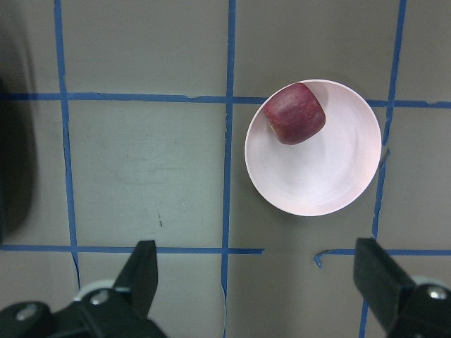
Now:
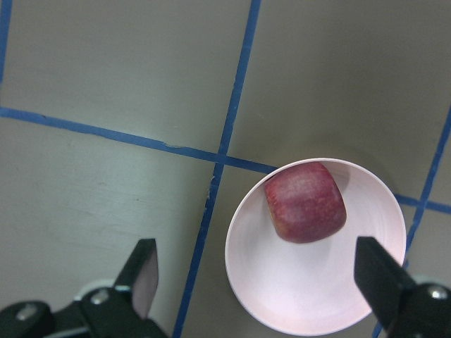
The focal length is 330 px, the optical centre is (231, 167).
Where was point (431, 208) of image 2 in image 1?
[398, 105]
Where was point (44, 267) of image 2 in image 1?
[119, 205]
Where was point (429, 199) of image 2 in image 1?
[395, 99]
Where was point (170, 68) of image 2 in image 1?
[179, 40]
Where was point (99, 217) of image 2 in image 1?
[151, 160]
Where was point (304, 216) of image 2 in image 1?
[294, 119]
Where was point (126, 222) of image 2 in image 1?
[171, 160]
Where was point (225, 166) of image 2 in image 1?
[234, 104]
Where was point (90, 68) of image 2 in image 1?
[124, 52]
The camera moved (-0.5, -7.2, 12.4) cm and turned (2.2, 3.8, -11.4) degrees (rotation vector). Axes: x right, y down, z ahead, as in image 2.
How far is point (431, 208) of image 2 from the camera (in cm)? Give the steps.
Match in image 1: (398, 105)
Lens distortion: small
Without the rotation = (398, 105) rotated by (-2.2, -3.8, 11.4) degrees = (378, 150)
Disparity in y = 150 - 208 = -58 px
Pixels from centre = 150 - 167 = -17 px
Depth = (focal length × move down - pixels from centre × move ahead) / disparity = (330 × (-7.2) - (-17) × 12.4) / (-58) = (-2376 - (-210.8)) / (-58) = -2165.2 / (-58) = 37.3 cm
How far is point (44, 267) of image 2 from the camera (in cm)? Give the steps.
Match in image 1: (119, 205)
Lens distortion: small
Without the rotation = (119, 205) rotated by (-2.2, -3.8, 11.4) degrees = (87, 193)
Disparity in y = 193 - 267 = -74 px
Pixels from centre = 193 - 167 = 26 px
Depth = (focal length × move down - pixels from centre × move ahead) / disparity = (330 × (-7.2) - 26 × 12.4) / (-74) = (-2376 - 322.4) / (-74) = -2698.4 / (-74) = 36.5 cm
